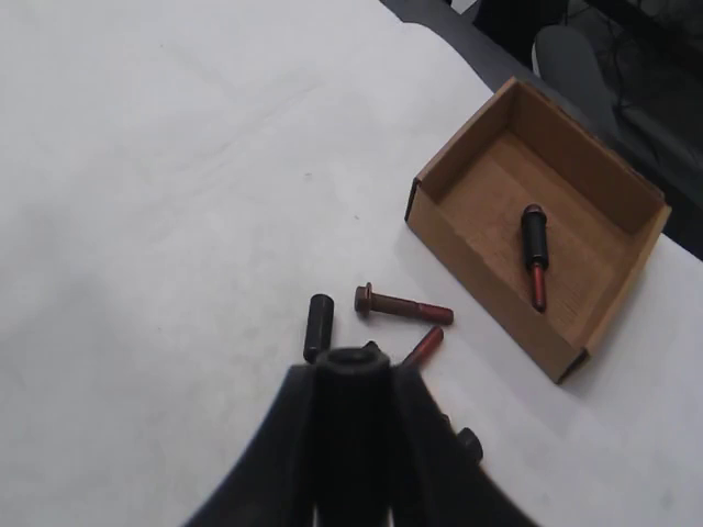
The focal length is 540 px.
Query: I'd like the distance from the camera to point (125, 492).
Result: Close to 25.7 cm.
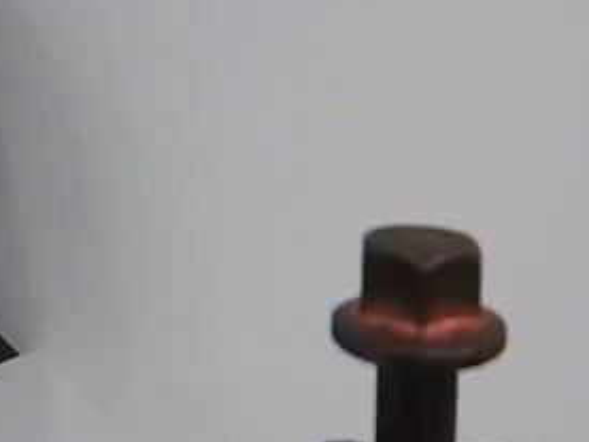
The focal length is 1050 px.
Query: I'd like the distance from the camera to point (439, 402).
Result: Close to 10.4 cm.
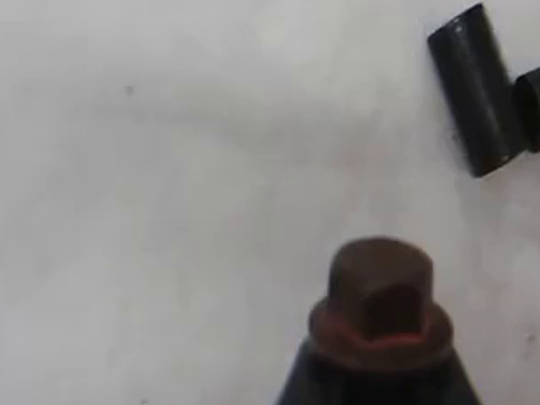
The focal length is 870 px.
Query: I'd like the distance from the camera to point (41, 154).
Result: Close to 20.5 cm.
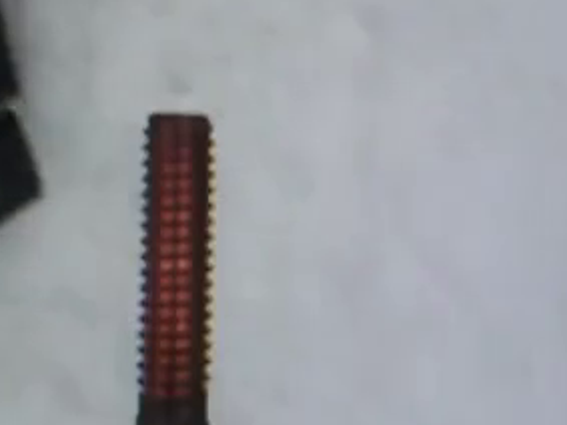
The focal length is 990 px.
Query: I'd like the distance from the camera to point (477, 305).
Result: Close to 26.9 cm.
